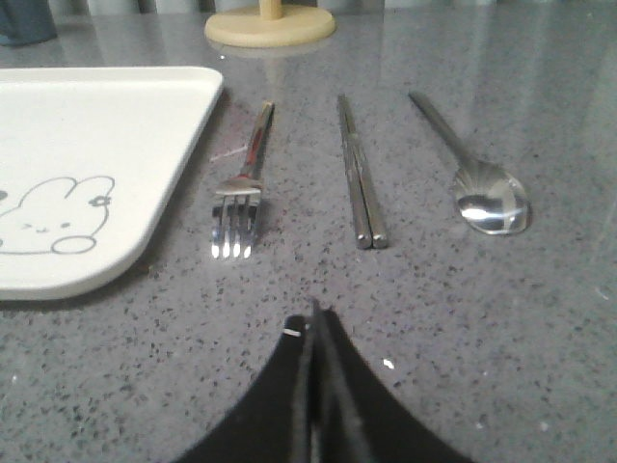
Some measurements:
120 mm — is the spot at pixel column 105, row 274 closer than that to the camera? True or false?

false

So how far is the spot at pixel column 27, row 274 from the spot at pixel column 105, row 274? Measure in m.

0.044 m

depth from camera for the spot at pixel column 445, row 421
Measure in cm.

14.9 cm

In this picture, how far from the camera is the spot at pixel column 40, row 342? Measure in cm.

18.0 cm

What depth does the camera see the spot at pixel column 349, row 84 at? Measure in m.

0.400 m

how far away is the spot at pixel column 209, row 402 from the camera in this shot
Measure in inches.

6.2 in

